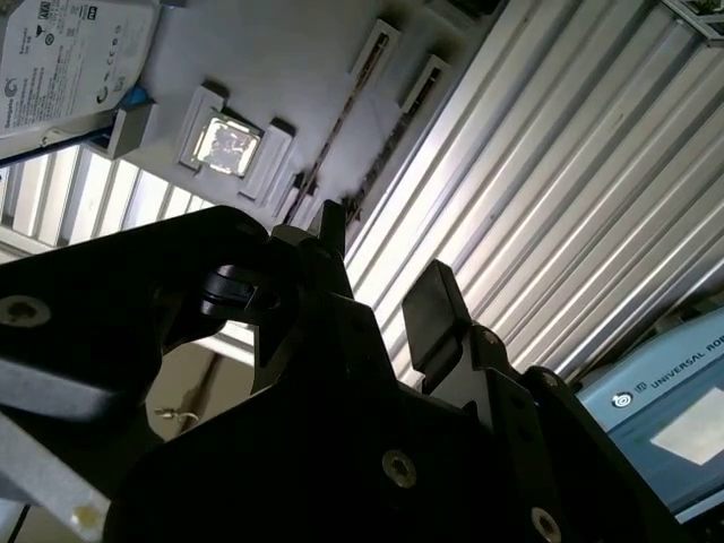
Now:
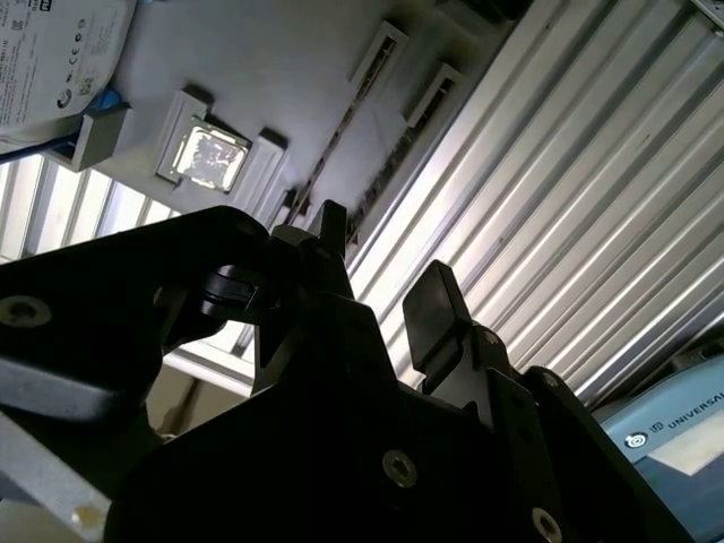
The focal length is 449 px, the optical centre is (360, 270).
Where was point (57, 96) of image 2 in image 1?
[96, 93]
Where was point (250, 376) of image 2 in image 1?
hidden
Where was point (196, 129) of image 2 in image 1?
[214, 120]
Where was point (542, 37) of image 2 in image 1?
[521, 29]
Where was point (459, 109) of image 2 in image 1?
[449, 95]
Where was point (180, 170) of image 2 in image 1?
[200, 157]
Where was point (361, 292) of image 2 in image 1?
[363, 270]
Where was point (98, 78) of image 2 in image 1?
[129, 77]
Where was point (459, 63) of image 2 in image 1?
[447, 54]
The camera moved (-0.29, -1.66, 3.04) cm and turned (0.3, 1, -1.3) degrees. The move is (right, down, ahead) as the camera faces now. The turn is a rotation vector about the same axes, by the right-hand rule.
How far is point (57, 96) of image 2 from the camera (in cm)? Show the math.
Same point in image 1: (96, 93)
Lens distortion: small
Without the rotation = (96, 93) rotated by (-0.3, -1, 1.3) degrees = (90, 88)
Disparity in x = 90 − 57 = 33 px
Pixels from centre = 90 − 360 = -270 px
Depth = (focal length × move right − pixels from centre × move ahead) / disparity = (449 × (-0.29) − (-270) × 3.04) / 33 = (-130.21 − (-820.8)) / 33 = 690.59 / 33 = 20.9 cm
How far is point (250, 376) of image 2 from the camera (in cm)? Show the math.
Same point in image 1: hidden, so can't triangulate
Estimated depth ≈ 36.1 cm
